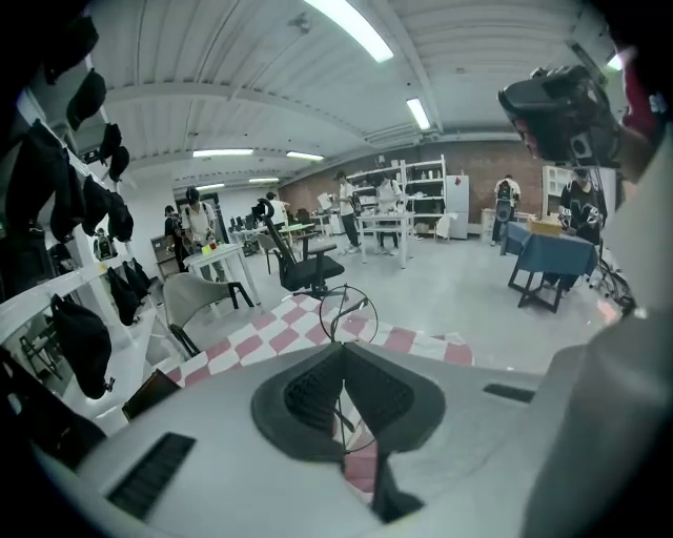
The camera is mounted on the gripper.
**What distance separates the spot at <291, 286> from the camera?**
1.33 m

**Tell me the distance from the viewpoint to the spot at <432, 322>.**
1.23 m

**State how much farther from the camera the spot at <227, 229> is than the spot at <309, 345>.**
4.83 m

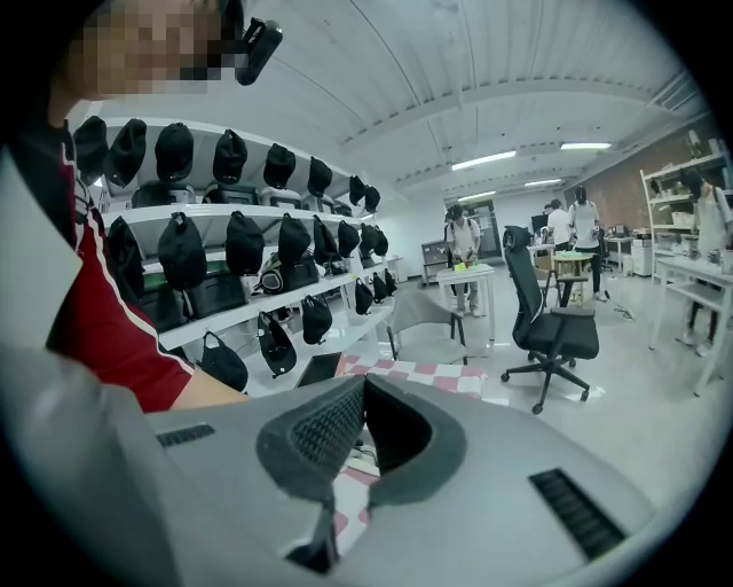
**What distance separates the spot at <309, 189> from the camera?**
0.94 m

**Tell me the distance from the viewpoint to the spot at <443, 263>.**
4.42 m

**State how much farther from the camera the spot at <391, 214> is than the spot at <449, 354>.**
3.62 m

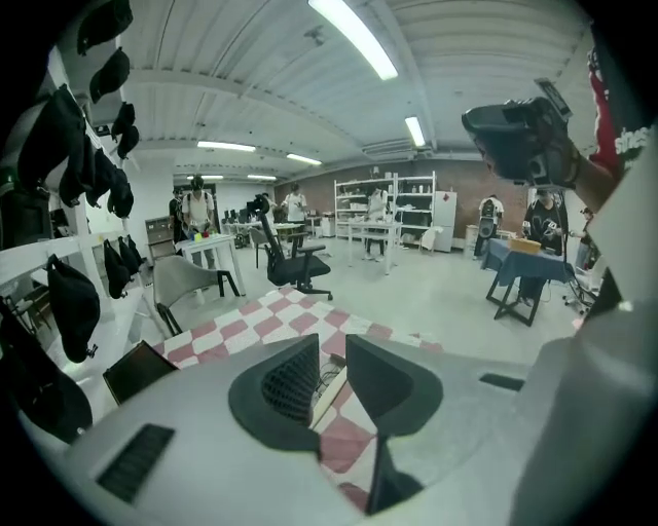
**What distance separates the spot at <261, 137> from the camera?**
2.83 m

**Tell me the distance from the viewpoint to the spot at <253, 262>.**
3.11 m

**State how much farther from the camera the spot at <401, 257> is than the spot at <468, 325>.**
1.97 m

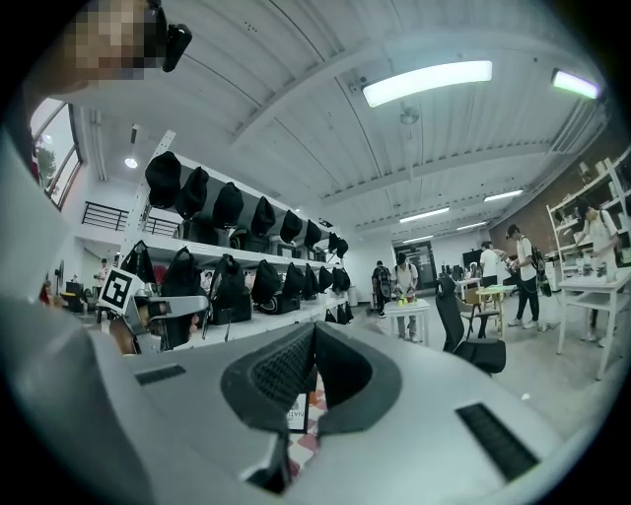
**What distance separates the spot at <448, 214> from the camera?**
3.66 m

**Tell me the distance from the viewpoint to the spot at <362, 179>.**
2.36 m

**State how much farther from the camera the spot at <318, 215> is than the spot at <428, 306>.**
1.77 m

